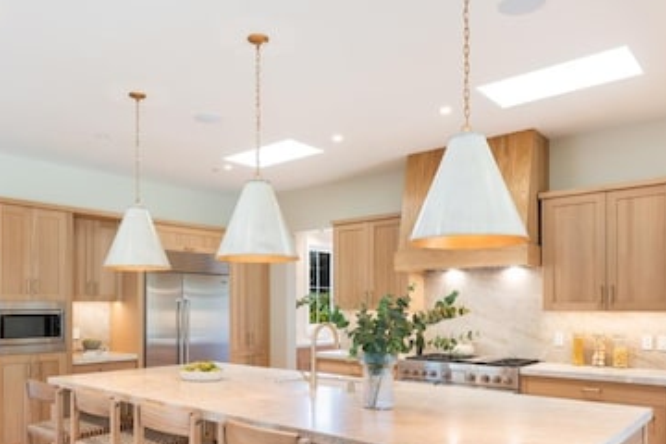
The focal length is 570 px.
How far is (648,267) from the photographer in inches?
170

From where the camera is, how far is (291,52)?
3.41 meters

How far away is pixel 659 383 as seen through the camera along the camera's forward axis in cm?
388

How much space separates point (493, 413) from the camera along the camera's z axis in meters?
2.42

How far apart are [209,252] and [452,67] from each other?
4.07 metres

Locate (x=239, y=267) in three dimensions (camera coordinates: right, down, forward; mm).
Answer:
(-1149, 571, 6939)

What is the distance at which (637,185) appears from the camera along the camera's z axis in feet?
14.5

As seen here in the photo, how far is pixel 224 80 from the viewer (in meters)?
3.80

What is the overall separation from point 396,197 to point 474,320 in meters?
1.57

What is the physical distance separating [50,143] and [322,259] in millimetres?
4571

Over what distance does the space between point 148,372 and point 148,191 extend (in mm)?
3293

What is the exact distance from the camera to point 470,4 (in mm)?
2915

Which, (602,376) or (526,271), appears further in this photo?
(526,271)

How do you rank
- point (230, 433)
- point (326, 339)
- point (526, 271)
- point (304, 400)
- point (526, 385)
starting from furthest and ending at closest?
point (326, 339), point (526, 271), point (526, 385), point (304, 400), point (230, 433)

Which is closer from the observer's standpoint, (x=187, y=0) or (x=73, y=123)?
(x=187, y=0)

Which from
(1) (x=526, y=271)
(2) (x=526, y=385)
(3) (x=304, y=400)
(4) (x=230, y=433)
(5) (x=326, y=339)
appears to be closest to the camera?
(4) (x=230, y=433)

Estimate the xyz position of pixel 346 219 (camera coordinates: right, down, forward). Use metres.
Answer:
(0.14, -0.01, 6.19)

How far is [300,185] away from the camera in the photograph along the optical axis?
6960mm

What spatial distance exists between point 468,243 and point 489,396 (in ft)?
2.79

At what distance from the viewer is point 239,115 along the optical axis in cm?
447

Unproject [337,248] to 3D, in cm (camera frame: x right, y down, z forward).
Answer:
(4, 31, 614)

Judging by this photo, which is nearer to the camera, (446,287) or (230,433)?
(230,433)

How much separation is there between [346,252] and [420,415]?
146 inches
